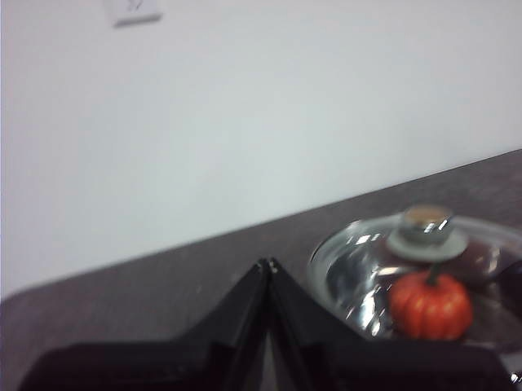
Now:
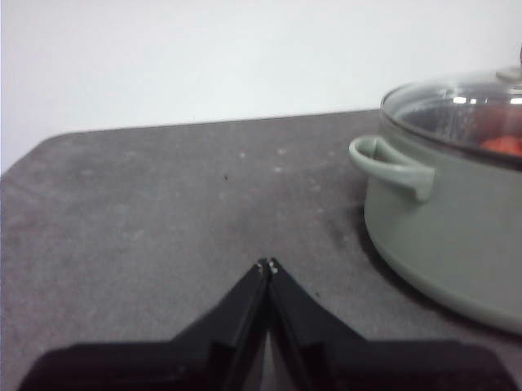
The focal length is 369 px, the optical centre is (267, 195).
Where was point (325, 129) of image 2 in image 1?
[270, 243]
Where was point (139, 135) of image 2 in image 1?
[96, 284]
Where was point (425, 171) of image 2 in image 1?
hidden
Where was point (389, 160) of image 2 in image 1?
hidden
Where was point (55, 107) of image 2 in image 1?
[8, 272]
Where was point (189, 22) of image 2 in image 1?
[131, 173]
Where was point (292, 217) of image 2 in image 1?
hidden
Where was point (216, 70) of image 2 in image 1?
[162, 207]
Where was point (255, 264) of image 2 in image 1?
on the gripper
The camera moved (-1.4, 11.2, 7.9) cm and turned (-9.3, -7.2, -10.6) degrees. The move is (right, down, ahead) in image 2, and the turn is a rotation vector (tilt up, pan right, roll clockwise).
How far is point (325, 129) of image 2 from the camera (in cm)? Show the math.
Same point in image 1: (270, 243)
Lens distortion: small
With the camera's turn undone = (270, 243) rotated by (9.3, 7.2, 10.6) degrees = (313, 187)
Disparity in y = 187 - 129 = 58 px
Pixels from centre = 187 - 195 = -8 px
Depth = (focal length · move down - pixels from centre · move ahead) / disparity = (369 · 11.2 - (-8) · 7.9) / 58 = (4132.8 - (-63.2)) / 58 = 4196 / 58 = 72.3 cm
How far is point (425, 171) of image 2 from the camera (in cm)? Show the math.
Same point in image 1: hidden, so can't triangulate
Depth ≈ 24.3 cm
